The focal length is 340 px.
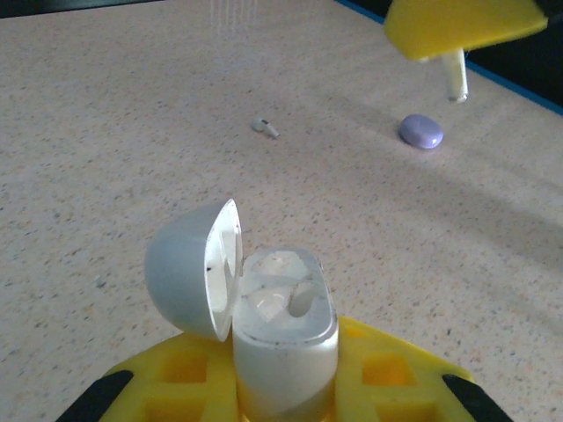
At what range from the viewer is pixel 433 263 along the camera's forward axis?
287 mm

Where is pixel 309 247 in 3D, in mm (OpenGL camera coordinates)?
(22, -30, -277)

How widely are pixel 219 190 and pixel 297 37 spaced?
371 mm

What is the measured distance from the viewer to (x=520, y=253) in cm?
31.2

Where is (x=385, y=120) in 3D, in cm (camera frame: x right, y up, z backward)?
(13.0, 11.3, -42.7)

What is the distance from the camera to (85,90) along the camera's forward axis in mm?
363

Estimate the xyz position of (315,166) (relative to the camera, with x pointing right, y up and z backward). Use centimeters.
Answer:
(3.4, 4.4, -34.5)

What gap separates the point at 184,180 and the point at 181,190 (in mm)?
12

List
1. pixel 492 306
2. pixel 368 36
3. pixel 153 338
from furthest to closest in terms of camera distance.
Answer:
pixel 368 36 > pixel 492 306 > pixel 153 338

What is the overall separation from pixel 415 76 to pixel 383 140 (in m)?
0.202

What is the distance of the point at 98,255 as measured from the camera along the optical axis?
240mm

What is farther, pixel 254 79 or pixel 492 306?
pixel 254 79

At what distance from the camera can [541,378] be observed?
23.5 centimetres

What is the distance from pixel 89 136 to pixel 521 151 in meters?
0.500

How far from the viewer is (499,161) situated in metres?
0.409

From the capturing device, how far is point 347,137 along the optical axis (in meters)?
0.387

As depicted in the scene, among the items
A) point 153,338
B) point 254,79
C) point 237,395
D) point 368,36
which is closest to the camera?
point 237,395

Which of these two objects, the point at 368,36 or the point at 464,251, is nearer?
the point at 464,251

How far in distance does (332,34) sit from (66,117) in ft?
1.452

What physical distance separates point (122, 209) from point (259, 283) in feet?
0.750

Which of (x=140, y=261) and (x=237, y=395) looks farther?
(x=140, y=261)

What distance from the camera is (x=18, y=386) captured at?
0.599ft

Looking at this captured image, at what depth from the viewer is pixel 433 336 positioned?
0.243m
